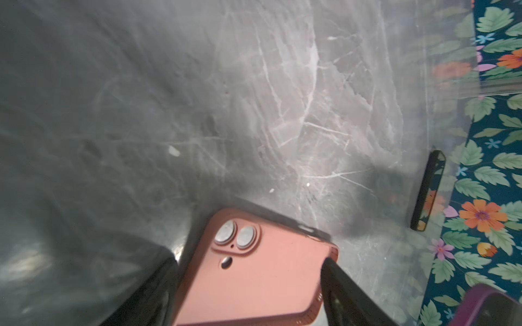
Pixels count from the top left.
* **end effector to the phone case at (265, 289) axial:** 0.9 inches.
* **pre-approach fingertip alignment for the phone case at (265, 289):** Right: 0.5 inches and down: 2.1 inches.
